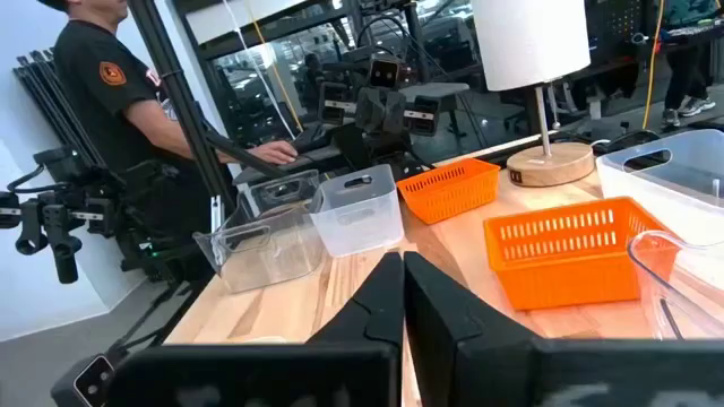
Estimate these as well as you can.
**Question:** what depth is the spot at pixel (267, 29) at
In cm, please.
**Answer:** The camera is 362 centimetres from the spot at pixel (267, 29).

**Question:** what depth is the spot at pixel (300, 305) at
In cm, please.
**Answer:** The camera is 49 centimetres from the spot at pixel (300, 305).

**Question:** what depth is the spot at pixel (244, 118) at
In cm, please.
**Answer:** The camera is 384 centimetres from the spot at pixel (244, 118).

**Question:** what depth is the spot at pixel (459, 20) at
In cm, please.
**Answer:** The camera is 340 centimetres from the spot at pixel (459, 20).

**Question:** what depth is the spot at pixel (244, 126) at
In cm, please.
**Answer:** The camera is 387 centimetres from the spot at pixel (244, 126).

